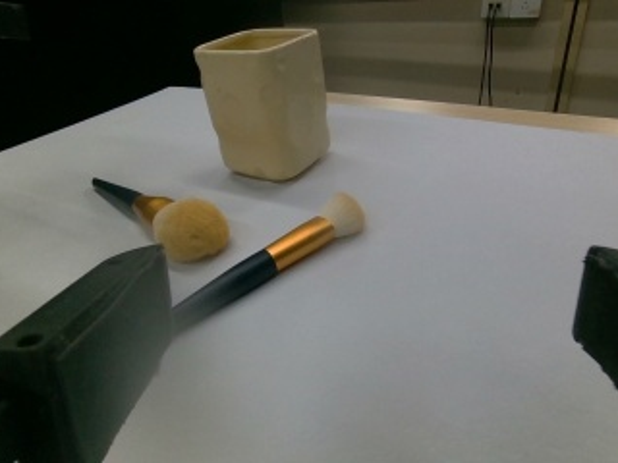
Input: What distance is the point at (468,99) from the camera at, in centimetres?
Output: 143.4 cm
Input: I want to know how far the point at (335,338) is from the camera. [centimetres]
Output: 21.2 cm
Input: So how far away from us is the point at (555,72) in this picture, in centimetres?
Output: 125.8 cm
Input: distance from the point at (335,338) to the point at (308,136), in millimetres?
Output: 194 mm
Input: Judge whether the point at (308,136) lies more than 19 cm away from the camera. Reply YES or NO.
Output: YES
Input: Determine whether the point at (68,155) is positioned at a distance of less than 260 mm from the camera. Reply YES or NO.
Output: NO
